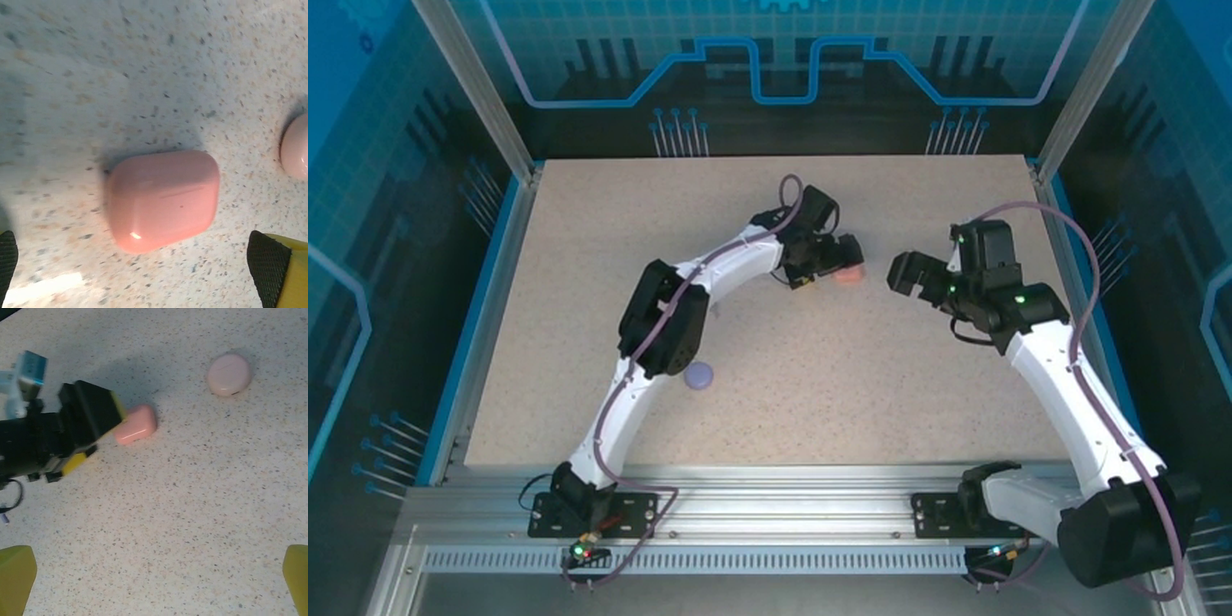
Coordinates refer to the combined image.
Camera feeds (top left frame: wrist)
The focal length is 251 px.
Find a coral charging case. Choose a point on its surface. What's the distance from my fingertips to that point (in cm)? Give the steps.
Where the fingertips would meet: pixel (131, 245), depth ≈ 9.3 cm
Coral charging case: pixel (162, 200), depth ≈ 10.6 cm
Forward = object depth − fingertip depth = 10.6 − 9.3 = 1.3 cm
Right of the fingertips ≈ 1.3 cm
Down from the fingertips ≈ -1.4 cm
Total distance = √(forward² + right² + down²) = √(1.3² + 1.3² + (-1.4)²) = 2.3 cm
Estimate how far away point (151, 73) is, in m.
0.117
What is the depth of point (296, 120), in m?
0.172
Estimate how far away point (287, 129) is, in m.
0.179
